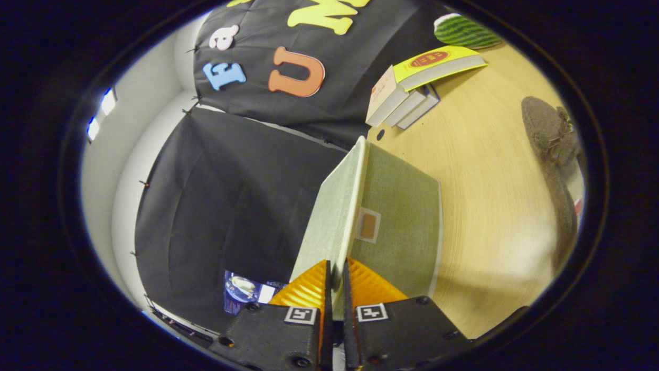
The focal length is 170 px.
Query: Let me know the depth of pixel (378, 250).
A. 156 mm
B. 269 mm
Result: A.
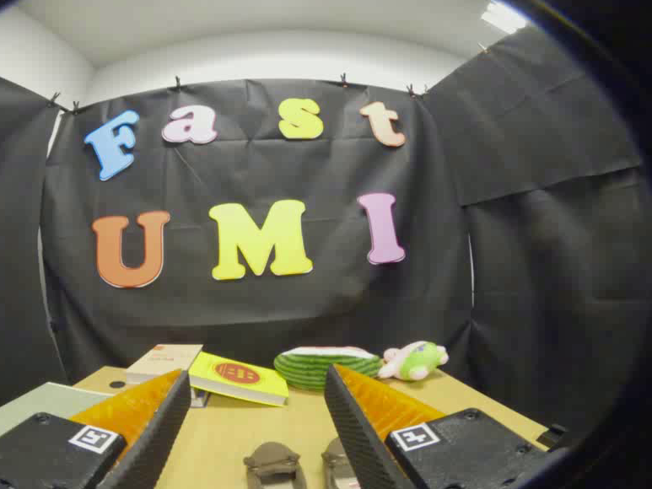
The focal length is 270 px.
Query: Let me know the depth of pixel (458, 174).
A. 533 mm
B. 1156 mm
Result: B.
